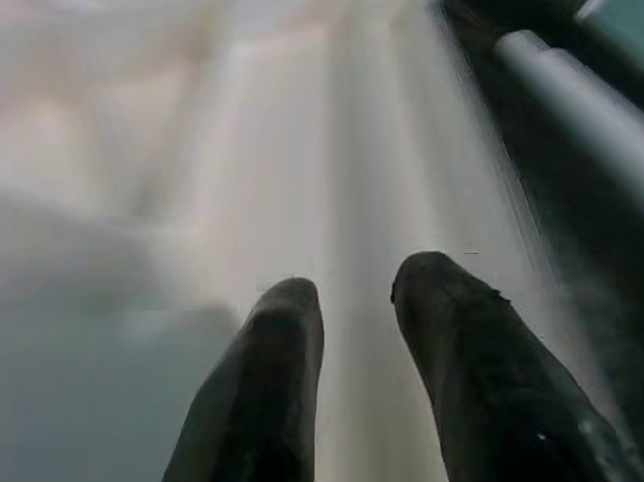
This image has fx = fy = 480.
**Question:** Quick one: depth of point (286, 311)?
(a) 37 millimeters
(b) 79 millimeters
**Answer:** (b) 79 millimeters

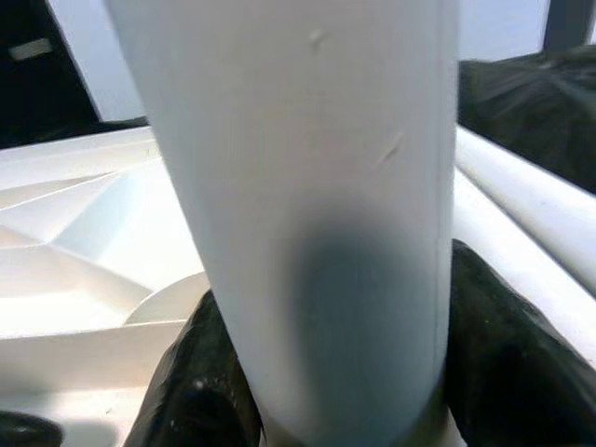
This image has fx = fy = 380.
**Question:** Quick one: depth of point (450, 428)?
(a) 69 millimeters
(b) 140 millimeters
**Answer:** (a) 69 millimeters

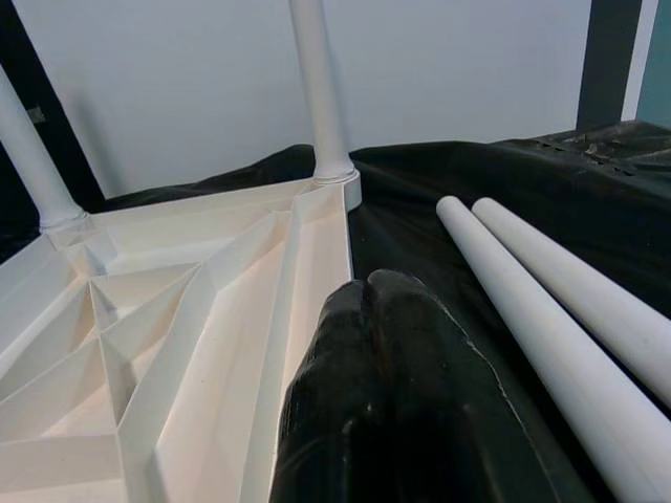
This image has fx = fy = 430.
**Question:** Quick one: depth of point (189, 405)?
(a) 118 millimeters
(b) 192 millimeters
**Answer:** (b) 192 millimeters

